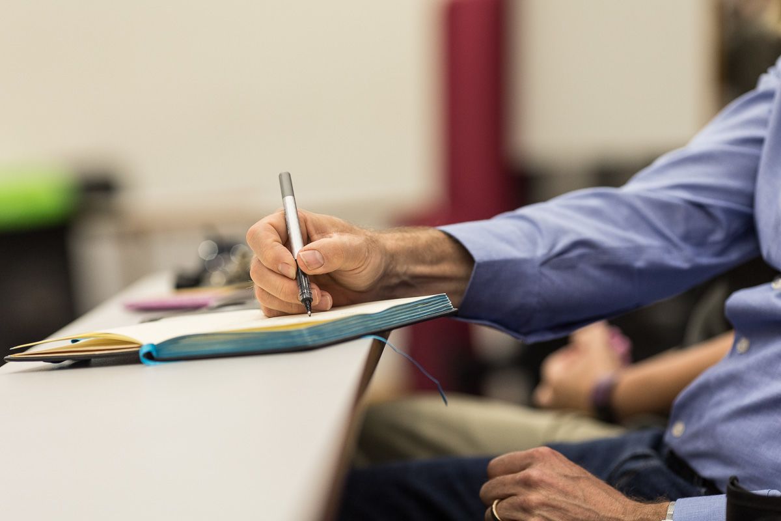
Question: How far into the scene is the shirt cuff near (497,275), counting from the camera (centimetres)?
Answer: I'd say 81.5 cm.

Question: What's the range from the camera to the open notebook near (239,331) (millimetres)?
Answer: It's about 650 mm away.

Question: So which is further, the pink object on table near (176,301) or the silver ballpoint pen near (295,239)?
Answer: Farther: the pink object on table

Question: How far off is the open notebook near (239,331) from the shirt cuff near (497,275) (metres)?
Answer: Approximately 0.231 m.

